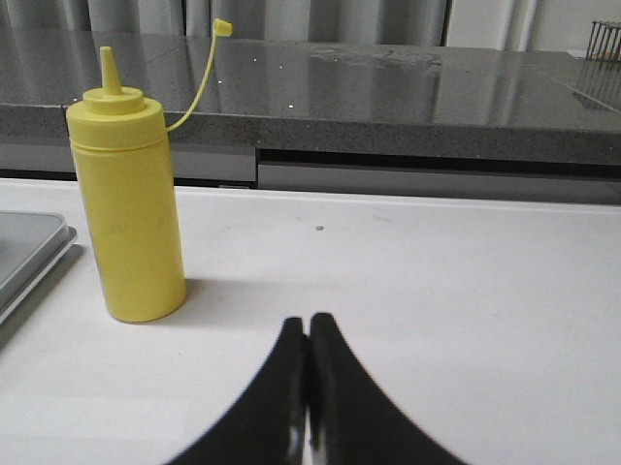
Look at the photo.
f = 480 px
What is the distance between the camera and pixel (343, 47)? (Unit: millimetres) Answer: 1016 millimetres
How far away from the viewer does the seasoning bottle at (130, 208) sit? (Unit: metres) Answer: 0.305 metres
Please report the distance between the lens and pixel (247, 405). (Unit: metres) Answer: 0.075 metres
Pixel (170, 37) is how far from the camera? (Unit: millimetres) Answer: 1076 millimetres
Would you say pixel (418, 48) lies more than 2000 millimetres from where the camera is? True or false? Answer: false
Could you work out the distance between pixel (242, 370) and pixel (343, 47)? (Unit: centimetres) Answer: 83.6 centimetres
